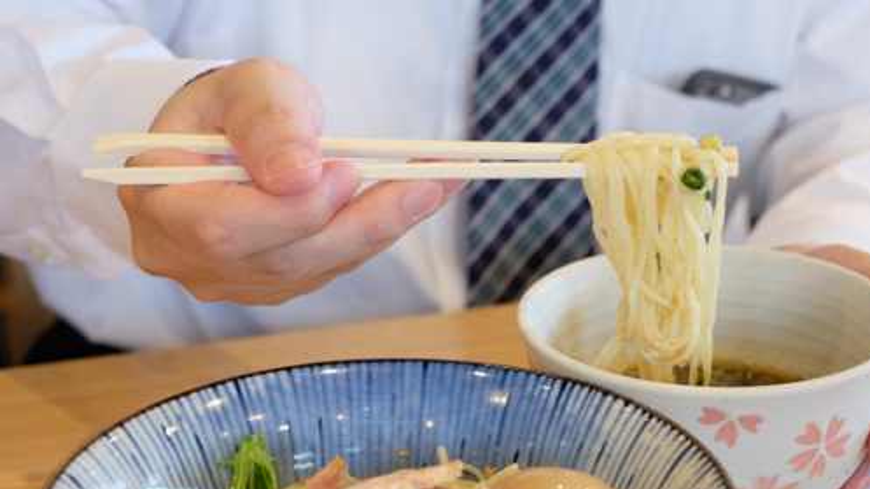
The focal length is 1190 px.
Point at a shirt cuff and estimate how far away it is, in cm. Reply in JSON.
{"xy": [76, 141], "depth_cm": 47.3}
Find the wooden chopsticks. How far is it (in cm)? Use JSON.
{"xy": [436, 149], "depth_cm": 37.1}
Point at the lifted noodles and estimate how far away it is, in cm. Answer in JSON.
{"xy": [659, 248], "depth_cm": 40.7}
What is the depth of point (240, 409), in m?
0.346
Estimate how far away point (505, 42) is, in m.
0.572
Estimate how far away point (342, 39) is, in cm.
57.2
